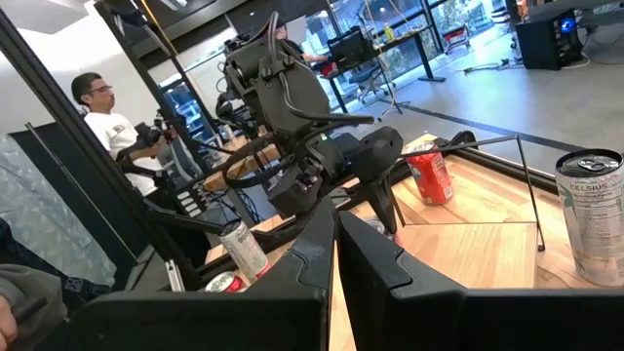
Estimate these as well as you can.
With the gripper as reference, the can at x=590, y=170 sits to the right.
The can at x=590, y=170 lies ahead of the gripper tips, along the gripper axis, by 190 mm.
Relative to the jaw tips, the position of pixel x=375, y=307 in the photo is lower.
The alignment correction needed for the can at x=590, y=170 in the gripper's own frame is 259 mm to the right and 47 mm down.
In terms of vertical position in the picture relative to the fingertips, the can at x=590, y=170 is further up.
